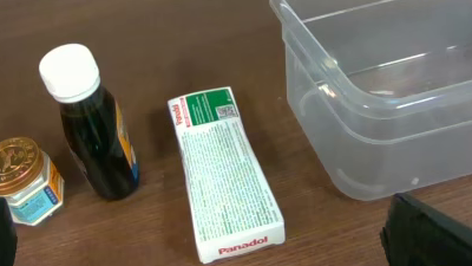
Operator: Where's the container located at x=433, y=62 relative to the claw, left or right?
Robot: right
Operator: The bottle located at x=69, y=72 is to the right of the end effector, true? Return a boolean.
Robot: false
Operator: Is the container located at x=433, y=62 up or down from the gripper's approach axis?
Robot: down
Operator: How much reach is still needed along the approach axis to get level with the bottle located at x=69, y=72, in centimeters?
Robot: 12.1cm
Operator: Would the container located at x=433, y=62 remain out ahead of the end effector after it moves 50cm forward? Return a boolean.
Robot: false
